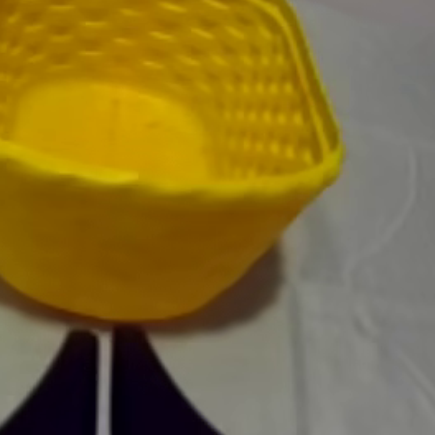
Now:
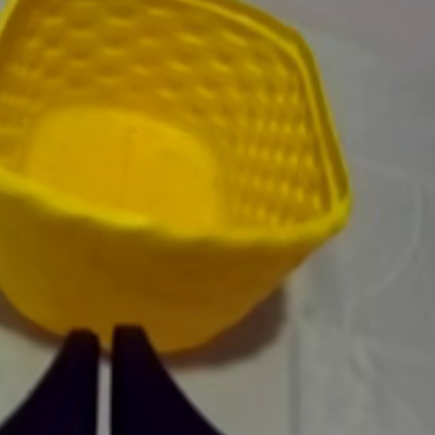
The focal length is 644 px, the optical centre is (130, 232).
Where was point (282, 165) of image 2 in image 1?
[271, 125]
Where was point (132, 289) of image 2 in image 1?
[122, 250]
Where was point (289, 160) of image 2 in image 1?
[277, 120]
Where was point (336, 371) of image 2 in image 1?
[339, 331]
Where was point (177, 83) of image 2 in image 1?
[159, 52]
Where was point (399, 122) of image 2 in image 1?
[387, 85]
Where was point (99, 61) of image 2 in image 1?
[80, 34]
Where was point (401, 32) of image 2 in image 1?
out of view
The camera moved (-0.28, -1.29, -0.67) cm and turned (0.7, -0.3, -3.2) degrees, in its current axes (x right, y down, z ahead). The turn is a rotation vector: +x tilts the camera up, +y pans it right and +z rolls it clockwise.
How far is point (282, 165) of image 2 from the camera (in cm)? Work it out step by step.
Same point in image 1: (271, 125)
Lens distortion: too large to triangulate
Depth by eye ≈ 35.4 cm
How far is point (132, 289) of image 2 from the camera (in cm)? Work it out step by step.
Same point in image 1: (122, 250)
Lens distortion: small
Corrected for the turn = (122, 250) rotated by (-0.7, 0.3, 3.2) degrees = (124, 257)
Shift in y = 257 - 289 = -32 px
Pixels from centre = 257 - 232 = 25 px
Depth = (focal length * move down - pixels from centre * move ahead) / shift = (644 * (-1.29) - 25 * (-0.67)) / (-32) = (-830.76 - (-16.75)) / (-32) = -814.01 / (-32) = 25.4 cm
